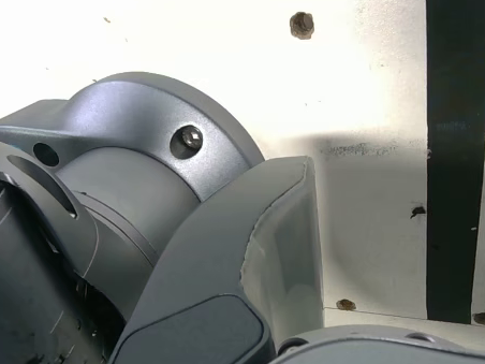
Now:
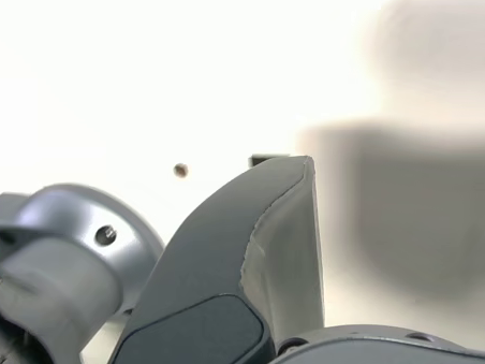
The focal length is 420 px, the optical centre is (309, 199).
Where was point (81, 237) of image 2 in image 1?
[151, 147]
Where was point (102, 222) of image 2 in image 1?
[179, 125]
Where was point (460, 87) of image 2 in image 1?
out of view
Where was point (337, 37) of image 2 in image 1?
out of view
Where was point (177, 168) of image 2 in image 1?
[295, 21]
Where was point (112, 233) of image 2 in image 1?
[195, 139]
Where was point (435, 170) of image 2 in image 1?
out of view
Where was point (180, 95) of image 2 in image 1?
out of view
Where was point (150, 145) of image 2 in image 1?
out of view
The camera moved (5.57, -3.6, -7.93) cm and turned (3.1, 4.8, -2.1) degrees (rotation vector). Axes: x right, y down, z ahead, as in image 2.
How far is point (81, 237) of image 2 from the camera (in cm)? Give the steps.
Same point in image 1: (151, 147)
Lens distortion: small
With the camera's turn undone = (151, 147) rotated by (-3.1, -4.8, 2.1) degrees = (112, 162)
Disparity in y = 162 - 237 = -75 px
Pixels from centre = 162 - 199 = -37 px
Depth = (focal length * move down - pixels from centre * move ahead) / disparity = (420 * (-3.6) - (-37) * (-7.93)) / (-75) = (-1512 - 293.41) / (-75) = -1805.41 / (-75) = 24.1 cm
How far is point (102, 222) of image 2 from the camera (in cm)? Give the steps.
Same point in image 1: (179, 125)
Lens distortion: small
With the camera's turn undone = (179, 125) rotated by (-3.1, -4.8, 2.1) degrees = (143, 141)
Disparity in y = 141 - 222 = -81 px
Pixels from centre = 141 - 199 = -58 px
Depth = (focal length * move down - pixels from centre * move ahead) / disparity = (420 * (-3.6) - (-58) * (-7.93)) / (-81) = (-1512 - 459.94) / (-81) = -1971.94 / (-81) = 24.3 cm
